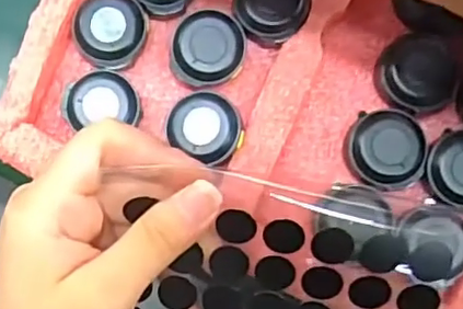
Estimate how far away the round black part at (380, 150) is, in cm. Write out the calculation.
Edge pixels: (344, 150), (426, 150)
True span ≈ 3.1 cm
Apparent span = 426 − 344 = 82 px
Focal length ≈ 630 px
Distance from the camera = focal length × true span ÷ apparent span = 630 × 3.1 ÷ 82 = 23.8 cm
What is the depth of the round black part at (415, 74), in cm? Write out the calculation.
Edge pixels: (374, 74), (457, 74)
True span ≈ 3.2 cm
Apparent span = 457 − 374 = 83 px
Distance from the camera = focal length × true span ÷ apparent span = 630 × 3.2 ÷ 83 = 24.3 cm
